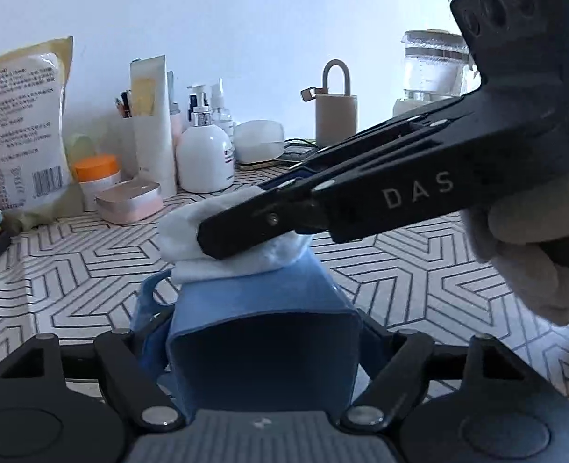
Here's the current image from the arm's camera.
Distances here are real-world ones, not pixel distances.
Kindly provide the distance between the spot at pixel <106, 226> and the spot at pixel <133, 169>. Tell me briefly.
=> Roughly 0.123 m.
I'd like the distance from the camera to the spot at pixel <374, 45>. Tell me briefly.
=> Roughly 0.782 m.
Give me the difference in range between the spot at pixel <106, 226> and the spot at pixel <545, 334>, the first being farther. Tell me briefly.
=> Around 0.169 m deeper.
How much distance separates the camera from the spot at pixel <133, 169>? Tell me briefly.
=> I'd estimate 0.449 m.
